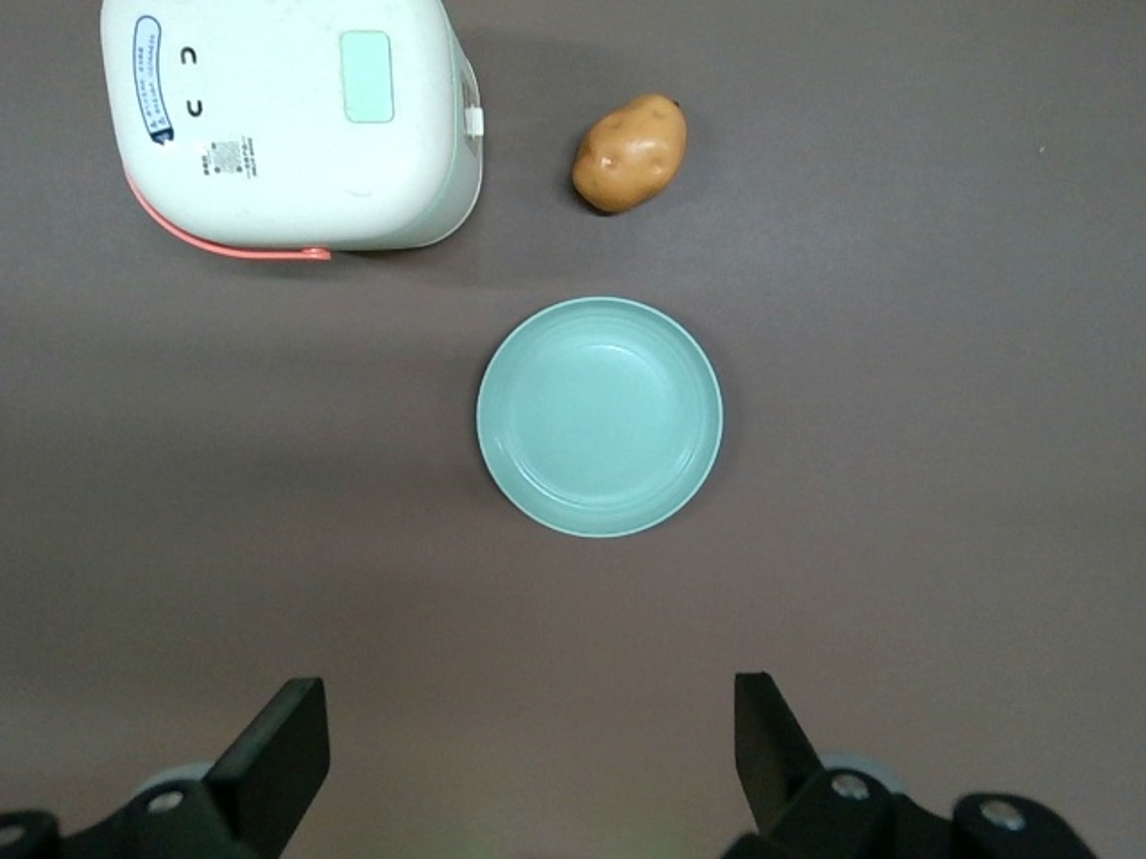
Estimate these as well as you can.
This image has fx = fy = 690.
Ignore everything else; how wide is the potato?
8.9 centimetres
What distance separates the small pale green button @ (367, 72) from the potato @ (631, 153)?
19.6 centimetres
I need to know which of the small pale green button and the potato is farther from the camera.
the potato
